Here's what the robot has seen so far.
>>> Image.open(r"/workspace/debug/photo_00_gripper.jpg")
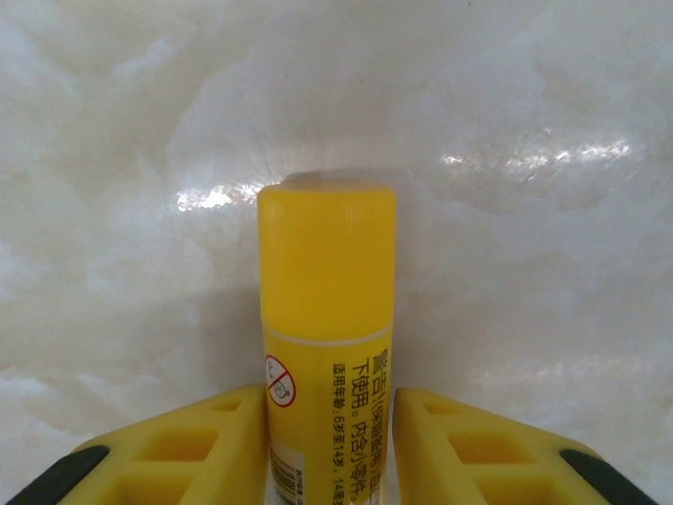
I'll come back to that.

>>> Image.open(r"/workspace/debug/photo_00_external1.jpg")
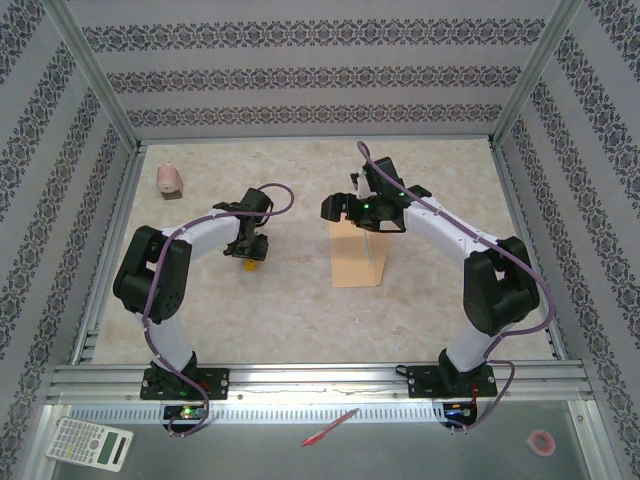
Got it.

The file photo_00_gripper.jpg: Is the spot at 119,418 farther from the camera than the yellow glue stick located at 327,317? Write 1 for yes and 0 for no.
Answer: 1
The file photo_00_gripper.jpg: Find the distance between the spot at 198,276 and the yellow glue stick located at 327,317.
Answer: Looks like 4.0cm.
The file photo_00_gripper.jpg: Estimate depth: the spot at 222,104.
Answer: The camera is 8.5cm from the spot at 222,104.
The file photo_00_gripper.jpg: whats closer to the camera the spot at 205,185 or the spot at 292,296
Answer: The spot at 292,296, by the look of it.
